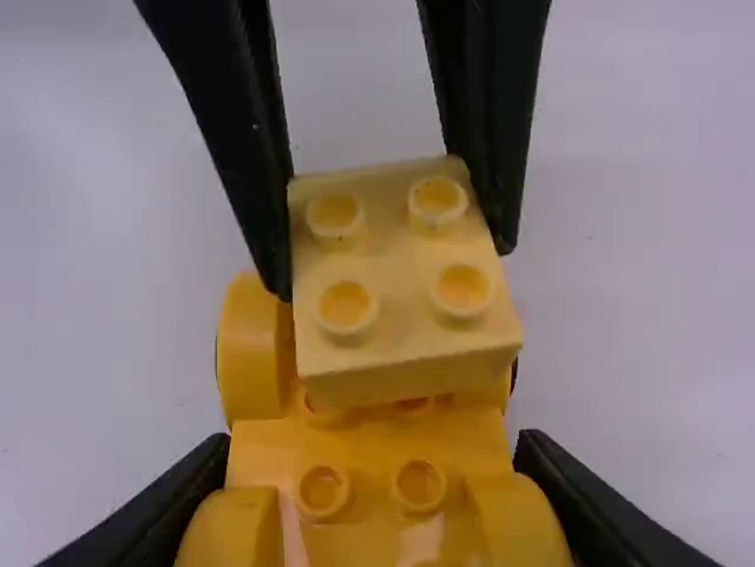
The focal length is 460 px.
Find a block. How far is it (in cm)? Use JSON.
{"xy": [401, 278], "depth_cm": 7.0}
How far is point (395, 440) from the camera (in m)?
0.081
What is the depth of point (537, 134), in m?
0.170
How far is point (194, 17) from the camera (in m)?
0.055
